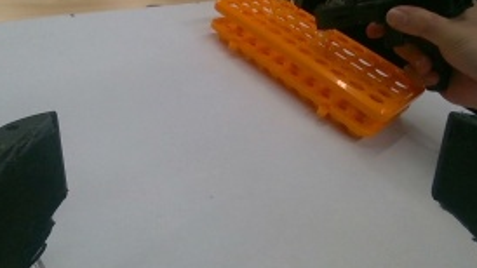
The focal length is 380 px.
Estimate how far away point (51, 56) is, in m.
0.37
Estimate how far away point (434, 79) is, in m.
0.38
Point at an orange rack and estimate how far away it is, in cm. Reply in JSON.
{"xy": [361, 91], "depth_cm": 37.7}
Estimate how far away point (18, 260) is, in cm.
7.2
